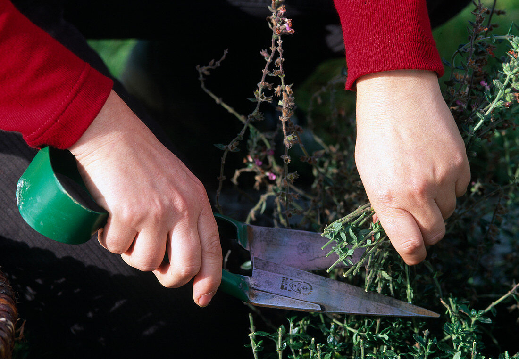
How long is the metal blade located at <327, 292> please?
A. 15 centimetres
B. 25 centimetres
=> A. 15 centimetres
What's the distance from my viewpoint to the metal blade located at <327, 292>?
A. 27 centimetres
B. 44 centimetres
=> B. 44 centimetres
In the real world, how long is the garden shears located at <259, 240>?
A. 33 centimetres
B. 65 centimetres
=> A. 33 centimetres
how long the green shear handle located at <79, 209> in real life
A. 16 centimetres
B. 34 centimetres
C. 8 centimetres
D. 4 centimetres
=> A. 16 centimetres
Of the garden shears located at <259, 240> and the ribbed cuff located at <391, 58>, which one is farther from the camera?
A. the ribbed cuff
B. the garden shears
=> B. the garden shears
